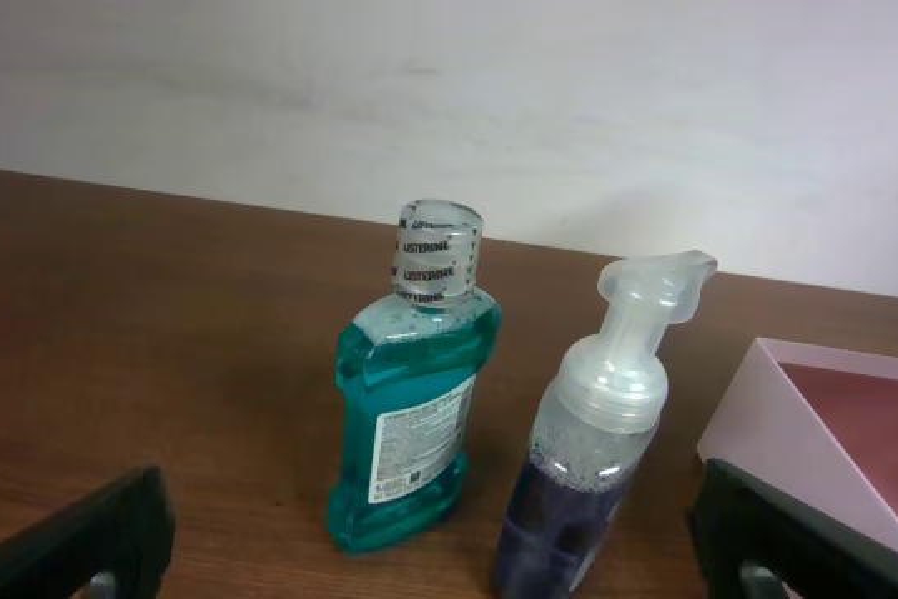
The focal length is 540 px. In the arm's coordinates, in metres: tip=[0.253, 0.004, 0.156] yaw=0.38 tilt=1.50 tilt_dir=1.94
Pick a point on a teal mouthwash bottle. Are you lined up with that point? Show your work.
Teal mouthwash bottle: pixel (414, 346)
Spot straight below the gripper: below the picture
Error right in the picture ~ -0.002 m
Error up in the picture ~ 0.103 m
Picture right, in the arm's axes = (cos(yaw), sin(yaw)) = (cos(0.38), sin(0.38)) = (0.929, 0.371)
Picture up, in the arm's axes = (-sin(yaw), cos(yaw)) = (-0.371, 0.929)
Move = error right * picture right + error up * picture up = -0.002 * (0.929, 0.371) + 0.103 * (-0.371, 0.929) = (-0.040, 0.095) m
New position = tip + move = (0.253, 0.004) + (-0.040, 0.095) = (0.213, 0.099) m
Length of the move = sqrt((-0.040)**2 + 0.095**2) = 0.103 m
Lined up (within 0.02 m)? 0.103 >= 0.02, so no
